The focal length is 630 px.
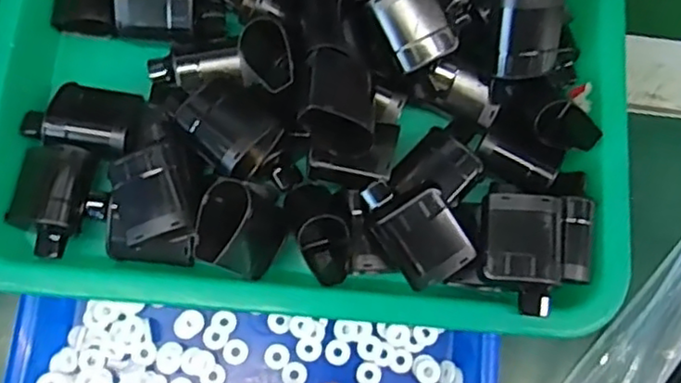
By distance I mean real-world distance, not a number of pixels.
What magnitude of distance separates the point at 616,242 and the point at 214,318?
0.701ft

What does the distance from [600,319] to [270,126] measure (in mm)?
184

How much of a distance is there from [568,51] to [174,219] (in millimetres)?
227

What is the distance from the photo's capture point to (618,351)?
13.57 inches

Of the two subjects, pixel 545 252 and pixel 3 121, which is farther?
pixel 3 121

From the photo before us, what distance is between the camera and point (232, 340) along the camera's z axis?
13.63 inches

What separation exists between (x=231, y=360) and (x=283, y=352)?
0.094ft

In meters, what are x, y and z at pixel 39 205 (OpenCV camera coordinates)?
(-0.148, 0.007, 0.315)

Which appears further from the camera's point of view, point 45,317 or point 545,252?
point 45,317

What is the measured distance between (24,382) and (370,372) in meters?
0.178

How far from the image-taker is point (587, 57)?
349 millimetres

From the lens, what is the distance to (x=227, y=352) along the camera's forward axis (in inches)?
13.57

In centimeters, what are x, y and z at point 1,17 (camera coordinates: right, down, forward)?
(-17.4, -8.9, 33.4)

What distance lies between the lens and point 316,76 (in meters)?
0.293

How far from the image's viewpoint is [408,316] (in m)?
0.317

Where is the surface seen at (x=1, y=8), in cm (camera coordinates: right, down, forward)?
(-17.5, -9.4, 33.5)

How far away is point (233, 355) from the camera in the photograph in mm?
345

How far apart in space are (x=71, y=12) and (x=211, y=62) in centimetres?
8.2

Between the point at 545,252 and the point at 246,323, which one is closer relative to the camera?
the point at 545,252

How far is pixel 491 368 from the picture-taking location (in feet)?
1.067

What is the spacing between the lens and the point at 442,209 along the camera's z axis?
0.967 ft
